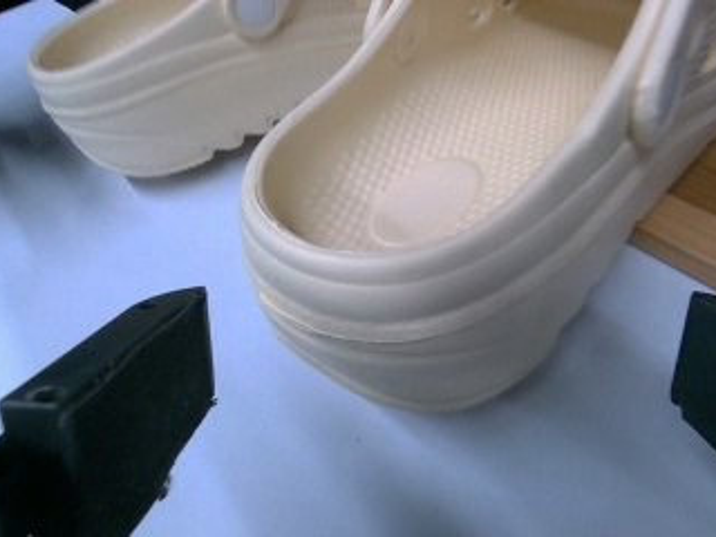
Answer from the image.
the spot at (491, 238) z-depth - 0.107m
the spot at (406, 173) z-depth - 0.174m
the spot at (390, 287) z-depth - 0.110m
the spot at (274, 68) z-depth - 0.230m
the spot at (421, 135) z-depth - 0.182m
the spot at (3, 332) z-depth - 0.209m
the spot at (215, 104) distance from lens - 0.231m
